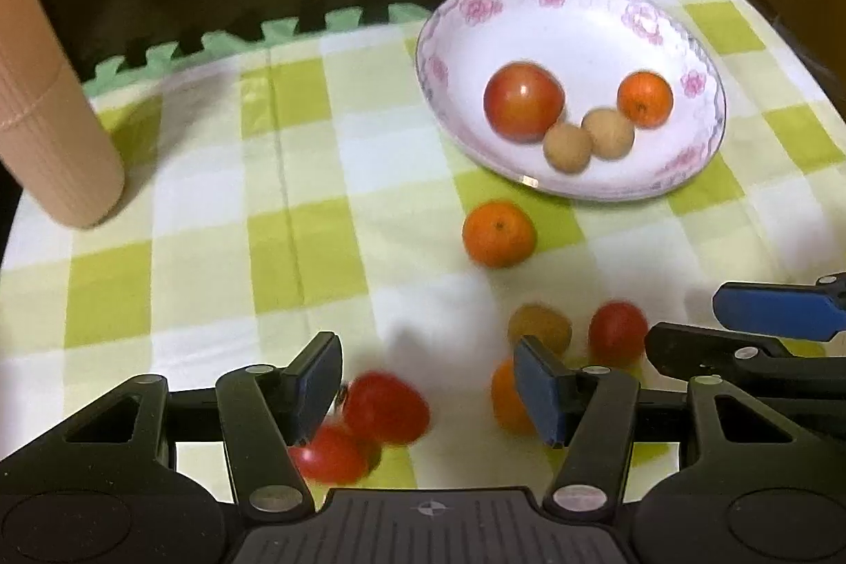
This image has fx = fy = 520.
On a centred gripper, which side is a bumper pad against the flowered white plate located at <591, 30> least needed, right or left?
Left.
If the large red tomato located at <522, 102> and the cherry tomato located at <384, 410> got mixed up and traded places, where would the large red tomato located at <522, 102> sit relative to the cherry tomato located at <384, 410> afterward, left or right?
Left.
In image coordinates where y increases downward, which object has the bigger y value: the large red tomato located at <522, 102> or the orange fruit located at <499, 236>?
The orange fruit.
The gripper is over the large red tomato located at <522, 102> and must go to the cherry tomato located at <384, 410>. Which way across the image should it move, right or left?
Left.
